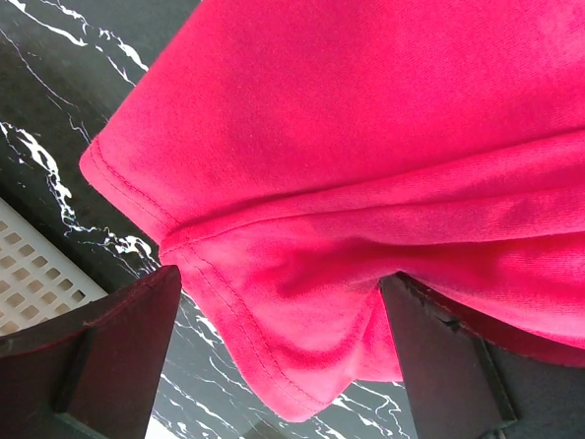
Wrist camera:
How far is the surface at (x=424, y=430) located from the surface at (x=563, y=153)?
Answer:
Between the surface at (x=424, y=430) and the surface at (x=563, y=153), the distance is 0.084m.
Camera-to-surface at (x=418, y=168) range?
Answer:
By my estimate, the surface at (x=418, y=168) is 0.119m from the camera.
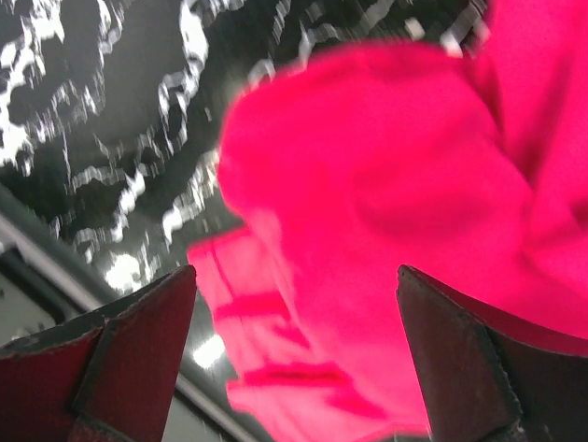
How far is the surface at (x=268, y=400) located from the surface at (x=406, y=37)?
Answer:
Between the surface at (x=268, y=400) and the surface at (x=406, y=37), the distance is 0.241m.
Camera-to-surface at (x=566, y=177) range?
Answer:
By my estimate, the surface at (x=566, y=177) is 0.152m from the camera.
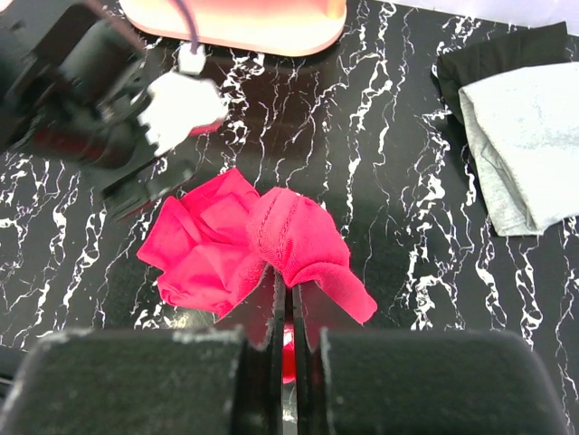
How far is the surface at (x=156, y=241) located from the surface at (x=280, y=31)?
Answer:
Between the surface at (x=156, y=241) and the surface at (x=280, y=31), the distance is 0.396m.
Camera-to-surface at (x=503, y=253) range?
Answer:
By my estimate, the surface at (x=503, y=253) is 0.492m from the camera.
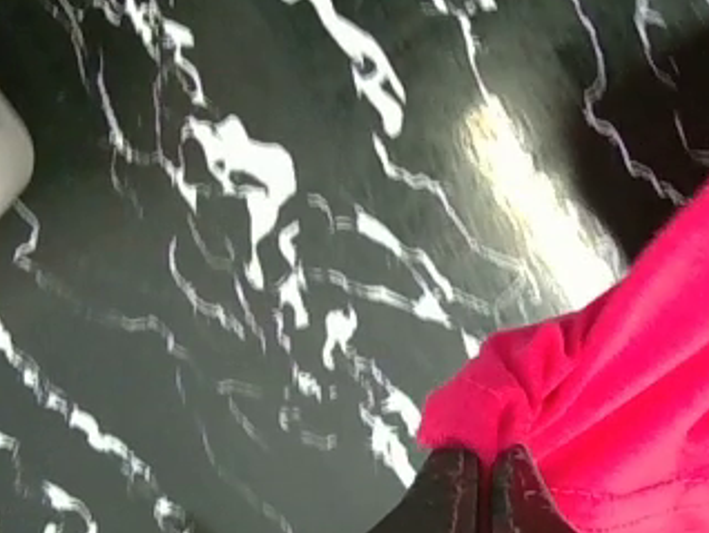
How far is the surface at (x=7, y=340) located from the surface at (x=422, y=159)?
Answer:
Between the surface at (x=7, y=340) and the surface at (x=422, y=159), the distance is 0.177m.
Camera-to-surface at (x=288, y=248) range?
Answer:
By my estimate, the surface at (x=288, y=248) is 0.306m from the camera.
